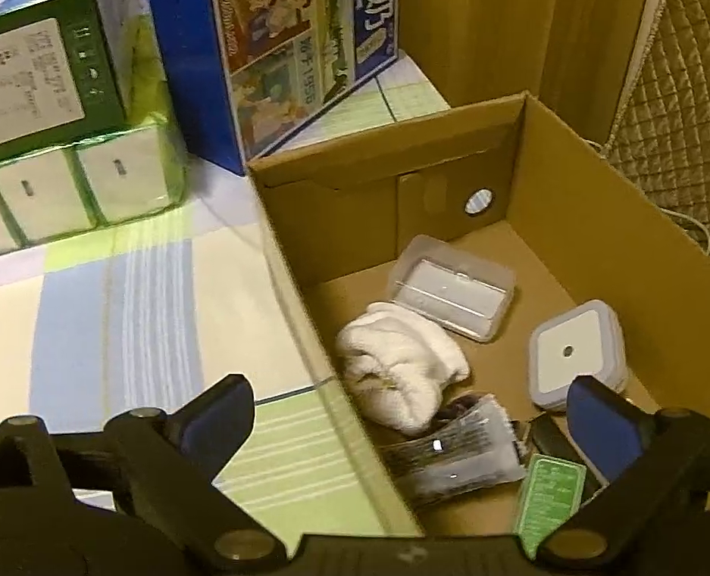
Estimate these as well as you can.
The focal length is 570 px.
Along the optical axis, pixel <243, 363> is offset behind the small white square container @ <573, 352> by fifty-nine millimetres.
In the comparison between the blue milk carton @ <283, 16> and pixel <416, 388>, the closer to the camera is pixel <416, 388>.
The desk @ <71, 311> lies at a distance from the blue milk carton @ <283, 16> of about three hundred twenty-two millimetres.
